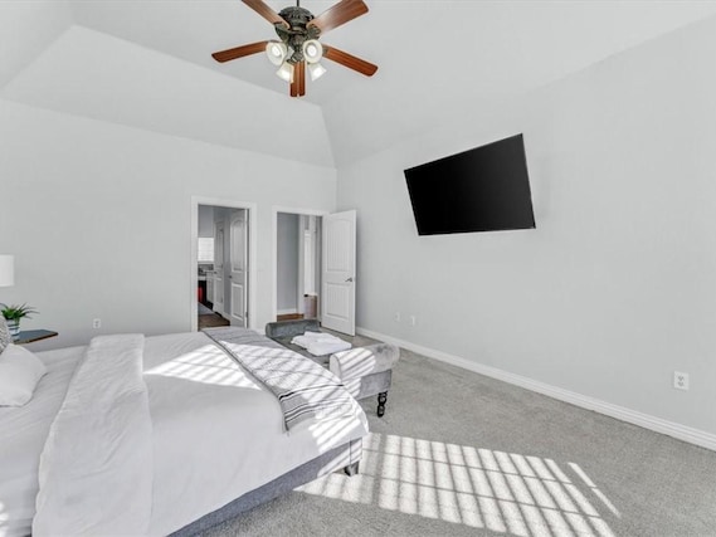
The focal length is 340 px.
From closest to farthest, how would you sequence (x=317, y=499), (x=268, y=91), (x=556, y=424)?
(x=317, y=499), (x=556, y=424), (x=268, y=91)

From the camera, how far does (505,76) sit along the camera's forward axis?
10.3ft

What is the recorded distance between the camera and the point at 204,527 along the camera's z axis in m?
1.37

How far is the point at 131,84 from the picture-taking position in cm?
358

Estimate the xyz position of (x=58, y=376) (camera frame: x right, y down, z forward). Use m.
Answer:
(-1.57, 0.57, 1.75)

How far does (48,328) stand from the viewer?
3.56 m

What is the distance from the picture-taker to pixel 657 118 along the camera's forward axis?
2.46 m

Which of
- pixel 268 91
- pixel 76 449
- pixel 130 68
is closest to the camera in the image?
pixel 76 449

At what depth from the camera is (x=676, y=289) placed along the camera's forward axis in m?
2.41

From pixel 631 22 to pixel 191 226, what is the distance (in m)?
4.69

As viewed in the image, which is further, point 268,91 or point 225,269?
point 225,269

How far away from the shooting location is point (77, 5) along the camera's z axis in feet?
9.12

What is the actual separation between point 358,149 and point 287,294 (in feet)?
10.4

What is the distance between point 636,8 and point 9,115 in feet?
18.0

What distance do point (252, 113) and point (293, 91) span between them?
202 cm

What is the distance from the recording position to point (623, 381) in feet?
8.70

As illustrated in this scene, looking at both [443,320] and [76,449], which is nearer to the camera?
[76,449]

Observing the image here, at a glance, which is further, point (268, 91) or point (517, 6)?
point (268, 91)

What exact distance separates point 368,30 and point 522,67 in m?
1.43

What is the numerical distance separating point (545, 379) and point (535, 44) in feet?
9.42

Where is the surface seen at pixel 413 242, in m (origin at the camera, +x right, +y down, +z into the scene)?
(0.70, -0.34, 4.36)

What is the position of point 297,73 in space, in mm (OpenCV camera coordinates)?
(-445, -1431, 2486)

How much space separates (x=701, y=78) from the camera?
7.48 ft
